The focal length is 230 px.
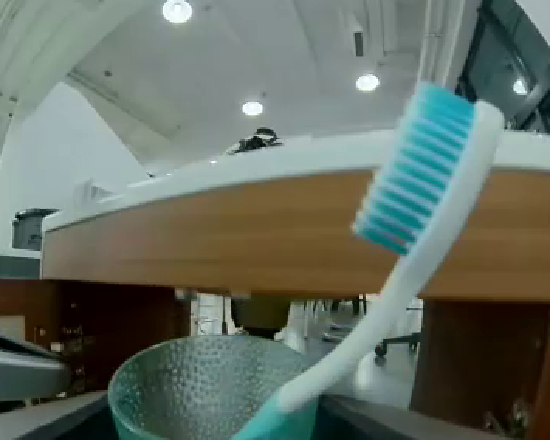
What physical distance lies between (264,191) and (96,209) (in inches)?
7.53

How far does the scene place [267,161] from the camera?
0.158 m

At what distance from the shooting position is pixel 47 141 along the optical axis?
7.198ft

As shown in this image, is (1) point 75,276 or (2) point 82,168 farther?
(2) point 82,168

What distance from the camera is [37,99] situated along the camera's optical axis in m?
1.694

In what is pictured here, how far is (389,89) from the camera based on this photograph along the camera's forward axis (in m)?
5.571

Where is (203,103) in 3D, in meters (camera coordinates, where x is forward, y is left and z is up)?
(6.205, 1.811, 3.308)

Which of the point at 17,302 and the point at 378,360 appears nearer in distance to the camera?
the point at 17,302

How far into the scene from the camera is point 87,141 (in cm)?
301.5

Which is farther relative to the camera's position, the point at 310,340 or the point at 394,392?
the point at 310,340

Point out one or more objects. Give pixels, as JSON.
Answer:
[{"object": "toothbrush", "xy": [406, 244]}]

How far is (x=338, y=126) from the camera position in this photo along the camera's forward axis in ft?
22.110

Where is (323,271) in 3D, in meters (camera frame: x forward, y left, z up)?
(0.128, -0.027, -0.028)

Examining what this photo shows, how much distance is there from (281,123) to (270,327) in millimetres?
7245

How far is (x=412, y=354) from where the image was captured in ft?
3.962

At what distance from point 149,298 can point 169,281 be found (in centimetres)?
37.0

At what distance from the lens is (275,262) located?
13.7 cm

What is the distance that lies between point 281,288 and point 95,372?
16.01 inches
